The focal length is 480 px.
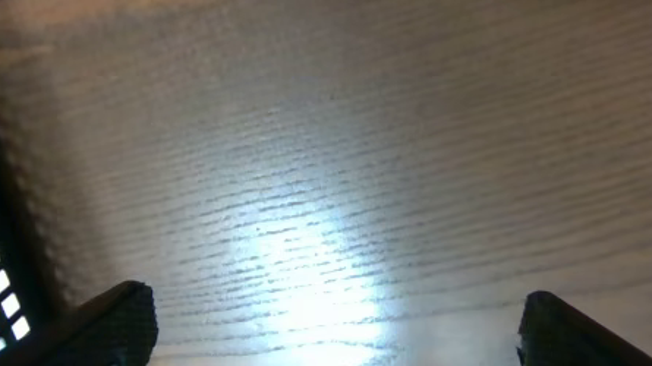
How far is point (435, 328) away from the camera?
0.762ft

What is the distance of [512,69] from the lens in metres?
0.19

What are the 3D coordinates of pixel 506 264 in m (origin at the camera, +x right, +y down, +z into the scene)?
(0.082, 0.037, 0.217)

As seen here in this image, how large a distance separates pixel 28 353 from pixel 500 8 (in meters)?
0.18

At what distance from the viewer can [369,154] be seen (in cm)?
20.5

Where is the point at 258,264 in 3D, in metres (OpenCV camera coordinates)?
(-0.032, 0.038, 0.228)

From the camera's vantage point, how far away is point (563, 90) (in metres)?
0.19

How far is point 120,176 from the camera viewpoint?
218 millimetres

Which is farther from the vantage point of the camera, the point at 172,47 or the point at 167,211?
the point at 167,211

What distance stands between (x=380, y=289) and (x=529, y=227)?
0.07 meters

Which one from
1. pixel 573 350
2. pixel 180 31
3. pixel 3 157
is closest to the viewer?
pixel 573 350

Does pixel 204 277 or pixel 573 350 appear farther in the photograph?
pixel 204 277

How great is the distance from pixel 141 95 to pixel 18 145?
0.214 ft

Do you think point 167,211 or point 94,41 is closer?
point 94,41

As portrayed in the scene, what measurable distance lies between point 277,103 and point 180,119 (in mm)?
43

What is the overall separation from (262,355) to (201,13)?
166 mm

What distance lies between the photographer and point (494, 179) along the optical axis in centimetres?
20.4

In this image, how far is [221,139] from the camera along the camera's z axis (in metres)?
0.21

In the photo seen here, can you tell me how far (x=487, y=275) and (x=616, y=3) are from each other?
0.13 metres

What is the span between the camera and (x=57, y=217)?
22.8 centimetres

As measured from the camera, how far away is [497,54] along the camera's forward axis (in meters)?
0.19

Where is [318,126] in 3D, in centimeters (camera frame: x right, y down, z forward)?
(-0.3, -2.4, 20.2)

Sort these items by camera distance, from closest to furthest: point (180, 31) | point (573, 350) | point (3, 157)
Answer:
1. point (573, 350)
2. point (180, 31)
3. point (3, 157)
